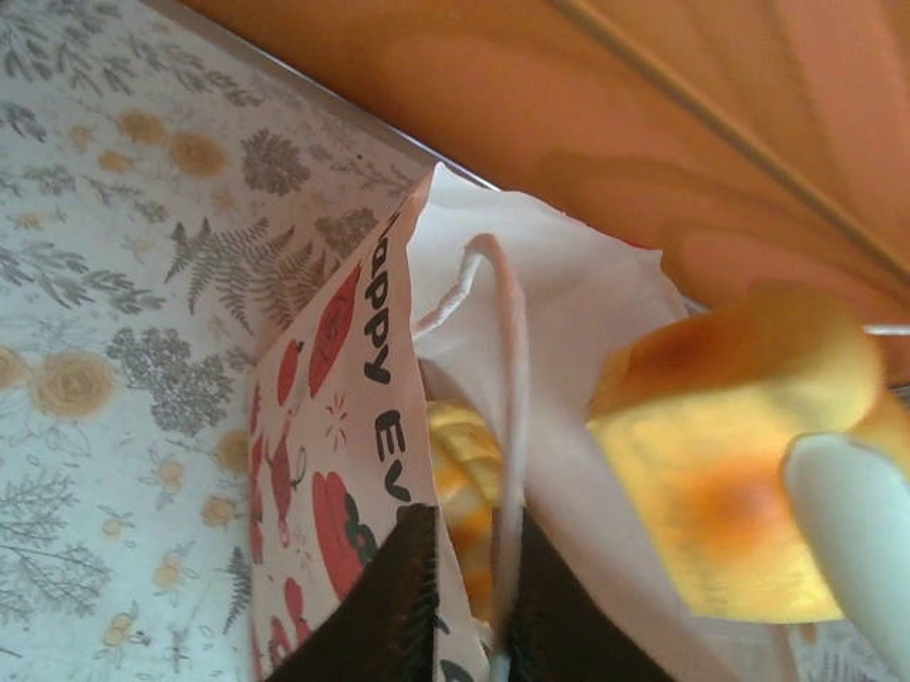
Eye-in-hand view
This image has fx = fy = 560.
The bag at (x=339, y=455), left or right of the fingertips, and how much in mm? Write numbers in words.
Forty-three millimetres left
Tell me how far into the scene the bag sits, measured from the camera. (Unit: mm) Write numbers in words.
One hundred ninety-four millimetres
